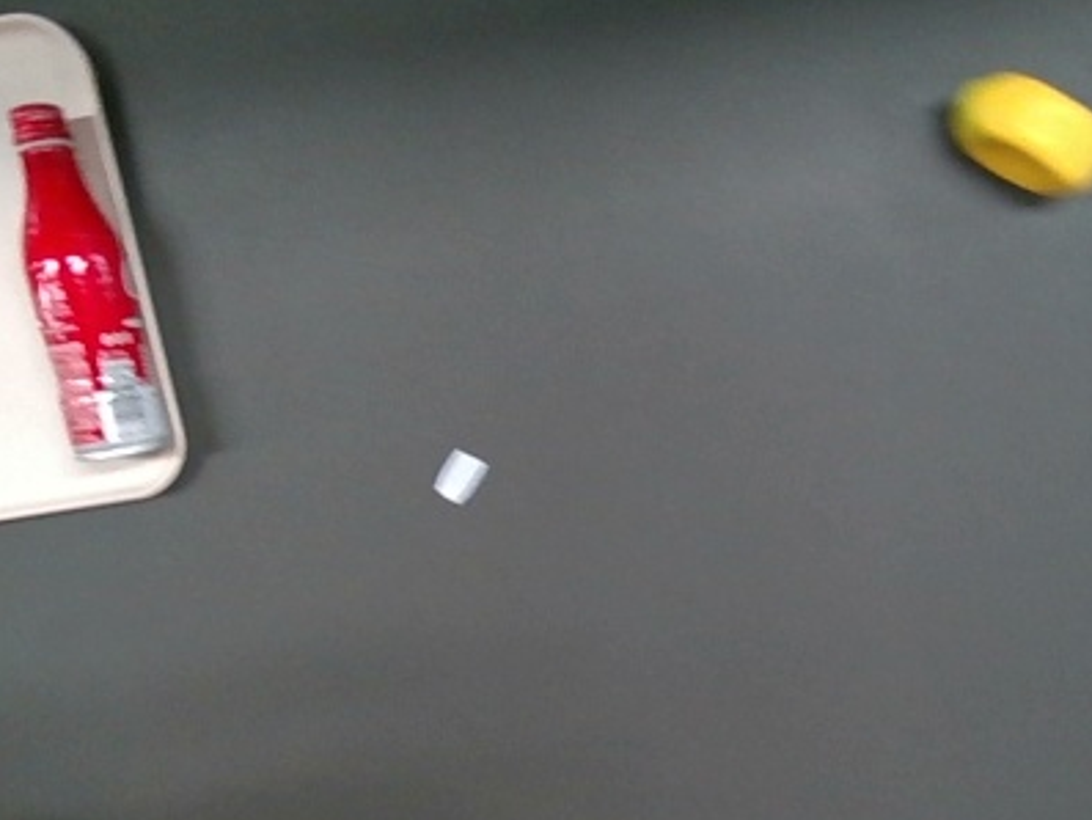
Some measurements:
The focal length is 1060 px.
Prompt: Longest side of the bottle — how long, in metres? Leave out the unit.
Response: 0.199

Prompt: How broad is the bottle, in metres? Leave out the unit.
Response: 0.053

